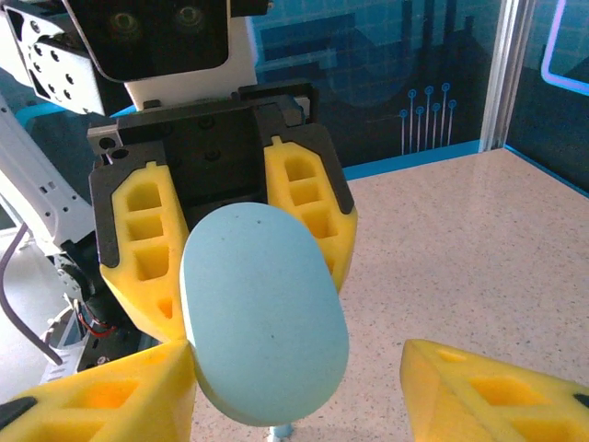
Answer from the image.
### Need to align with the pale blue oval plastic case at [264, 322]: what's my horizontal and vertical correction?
9 mm left and 13 mm up, roughly.

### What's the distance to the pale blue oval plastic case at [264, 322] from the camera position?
87 mm from the camera.

